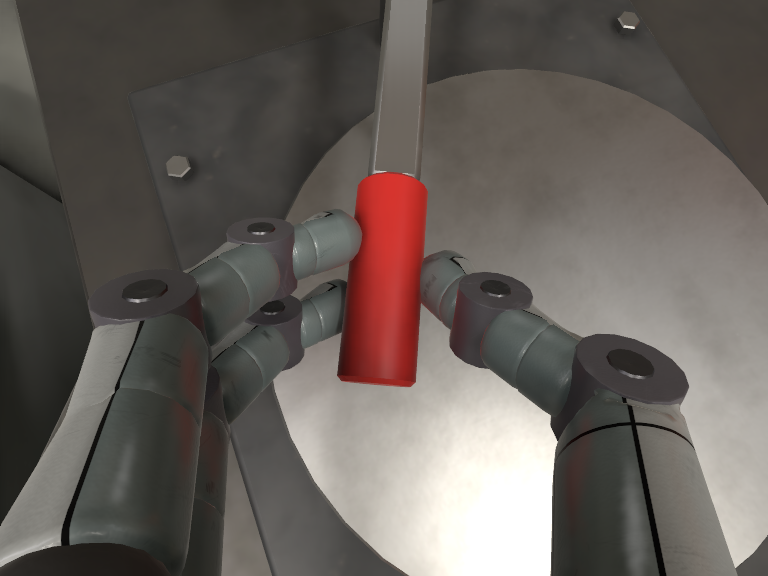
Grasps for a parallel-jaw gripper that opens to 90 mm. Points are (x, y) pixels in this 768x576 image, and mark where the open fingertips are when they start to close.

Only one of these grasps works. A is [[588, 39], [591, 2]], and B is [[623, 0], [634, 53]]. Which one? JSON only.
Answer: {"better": "B", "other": "misses"}

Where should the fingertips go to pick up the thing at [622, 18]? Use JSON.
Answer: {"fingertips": [[602, 13], [647, 39]]}

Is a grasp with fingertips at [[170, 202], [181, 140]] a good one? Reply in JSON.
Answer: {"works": true}

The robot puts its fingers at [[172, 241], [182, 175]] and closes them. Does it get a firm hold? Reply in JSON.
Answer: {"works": false, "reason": "finger_hits_object"}

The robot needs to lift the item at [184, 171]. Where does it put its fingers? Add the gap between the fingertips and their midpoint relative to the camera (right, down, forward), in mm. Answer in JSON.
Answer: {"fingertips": [[155, 189], [207, 153]], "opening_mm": 38, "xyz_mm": [-124, -72, 259]}

